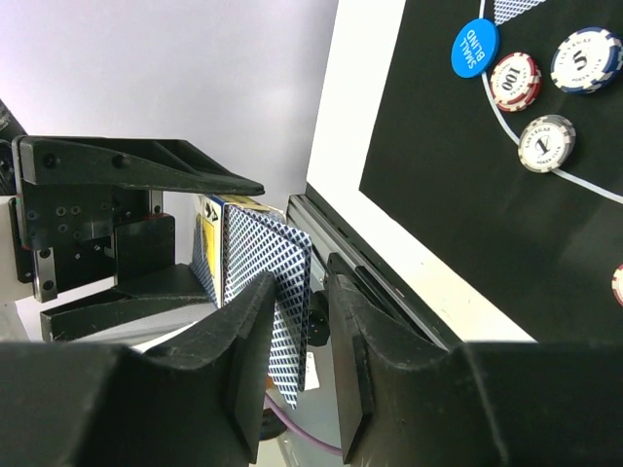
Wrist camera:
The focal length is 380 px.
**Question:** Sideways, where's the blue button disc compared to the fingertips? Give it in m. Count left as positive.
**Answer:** -0.154

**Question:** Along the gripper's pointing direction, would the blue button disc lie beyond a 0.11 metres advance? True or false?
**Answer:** True.

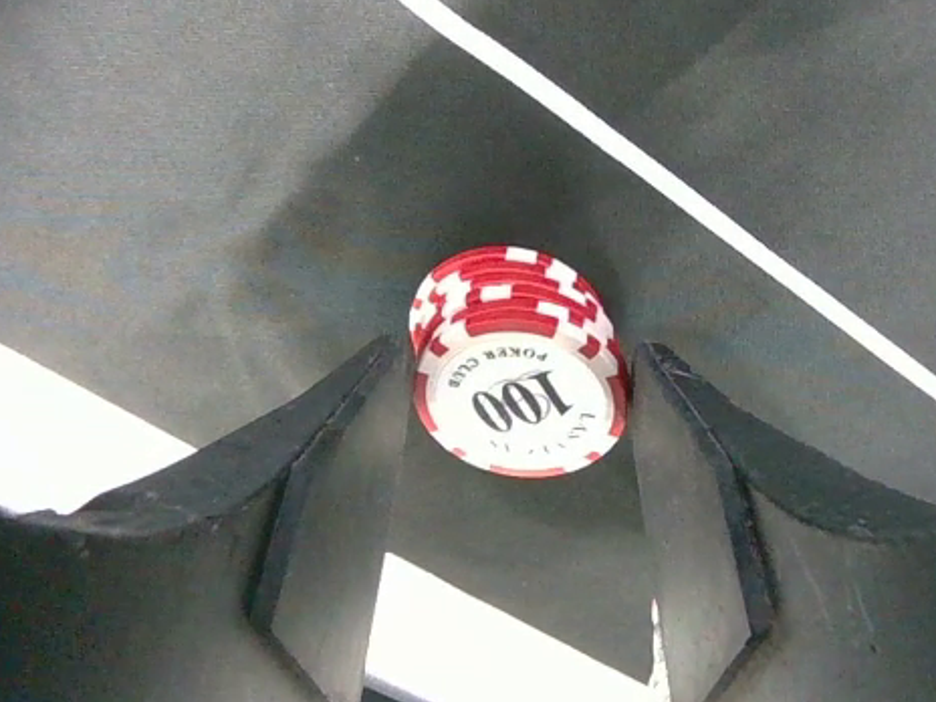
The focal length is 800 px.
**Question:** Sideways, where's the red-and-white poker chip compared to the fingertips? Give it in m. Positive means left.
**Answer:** -0.001

